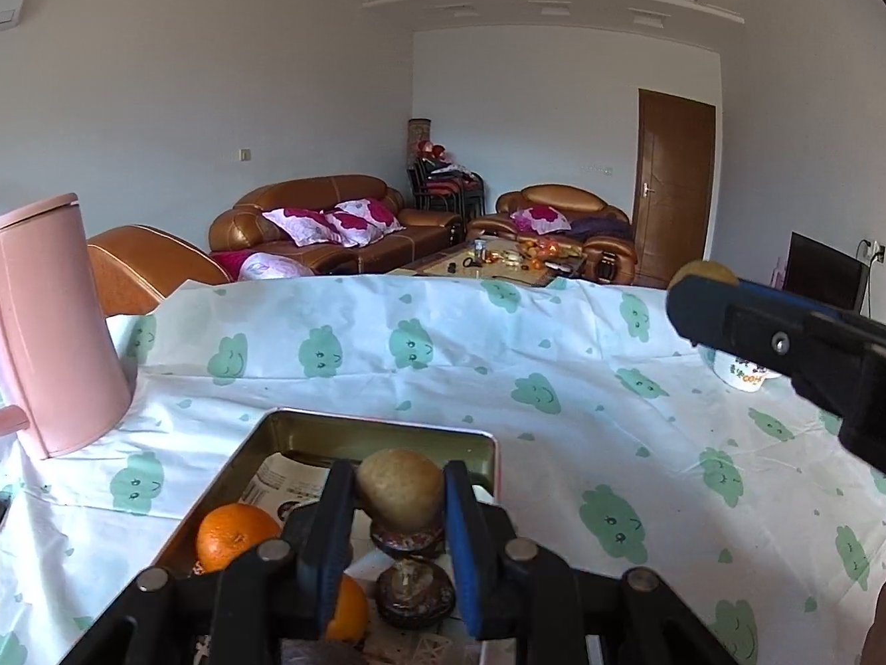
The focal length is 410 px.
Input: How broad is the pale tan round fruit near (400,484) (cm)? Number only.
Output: 2.3
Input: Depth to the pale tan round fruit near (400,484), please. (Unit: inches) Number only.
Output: 4.1
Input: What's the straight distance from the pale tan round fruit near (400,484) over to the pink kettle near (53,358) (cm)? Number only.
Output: 32.2
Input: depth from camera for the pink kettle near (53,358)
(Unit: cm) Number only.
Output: 24.6
